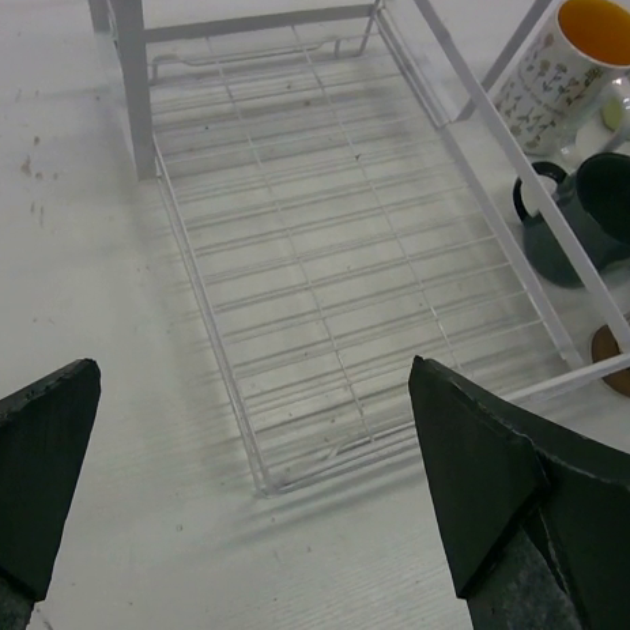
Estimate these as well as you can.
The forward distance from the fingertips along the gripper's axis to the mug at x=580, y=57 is 0.361 m.
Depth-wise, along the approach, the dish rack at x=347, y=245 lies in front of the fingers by 0.272 m.
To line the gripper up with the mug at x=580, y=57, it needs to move 0.260 m to the right.
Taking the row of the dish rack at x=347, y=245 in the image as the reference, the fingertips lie below it.
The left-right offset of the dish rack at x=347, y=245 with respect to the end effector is 0.070 m to the right.
